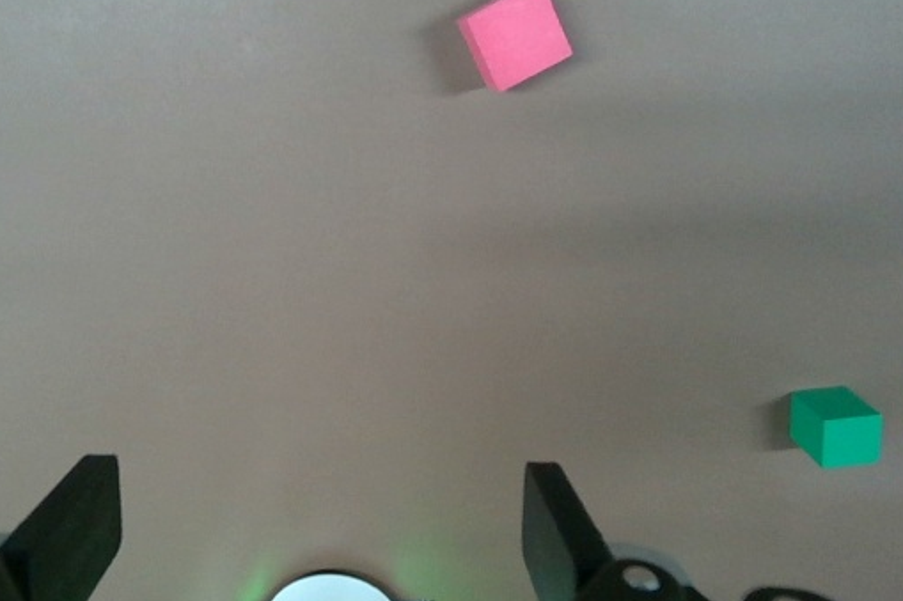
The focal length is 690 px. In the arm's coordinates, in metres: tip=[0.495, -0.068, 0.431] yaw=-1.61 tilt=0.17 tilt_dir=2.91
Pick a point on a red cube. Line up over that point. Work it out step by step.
Red cube: pixel (517, 34)
Where the gripper would land: (369, 183)
Error right in the image ≈ 0.109 m
Error up in the image ≈ 0.118 m
Image right, in the arm's axes = (cos(yaw), sin(yaw)) = (cos(-1.61), sin(-1.61)) = (-0.039, -0.999)
Image up, in the arm's axes = (-sin(yaw), cos(yaw)) = (0.999, -0.039)
Move = error right × image right + error up × image up = 0.109 × (-0.039, -0.999) + 0.118 × (0.999, -0.039) = (0.114, -0.113) m
Goal = tip + move = (0.495, -0.068) + (0.114, -0.113) = (0.609, -0.181) m
Length of the move = √(0.114² + (-0.113)²) = 0.161 m
Lined up before moving (within 0.02 m)? 0.161 ≥ 0.02, so no
